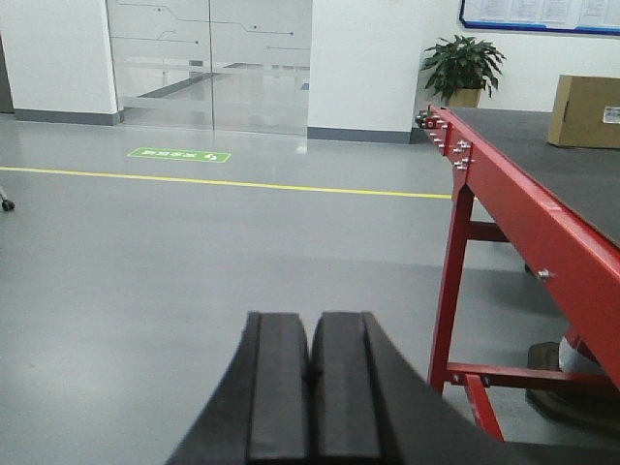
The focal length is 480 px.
1. Point to the package.
(583, 110)
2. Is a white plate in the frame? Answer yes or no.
no
3. At which pixel can you see the red-framed table, and how far away, in meters?
(513, 189), 0.8 metres
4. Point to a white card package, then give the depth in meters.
not in the image
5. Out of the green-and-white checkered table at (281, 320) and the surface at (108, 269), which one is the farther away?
can't see any green-and-white checkered table
6. Distance of the surface at (321, 188) from camera < 6 metres? Answer yes or no.
yes
